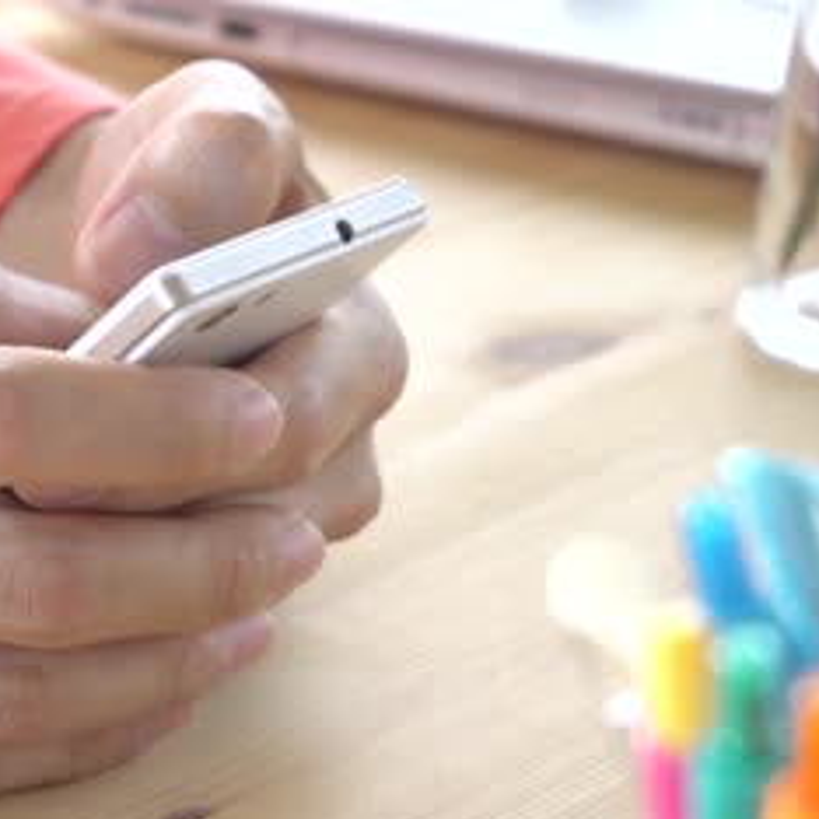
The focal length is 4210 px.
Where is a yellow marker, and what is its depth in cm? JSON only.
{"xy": [677, 673], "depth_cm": 69.1}
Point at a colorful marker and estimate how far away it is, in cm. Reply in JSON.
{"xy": [789, 547], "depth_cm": 70.4}
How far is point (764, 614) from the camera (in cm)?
70.2
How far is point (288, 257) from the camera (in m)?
0.933
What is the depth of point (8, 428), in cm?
92.6
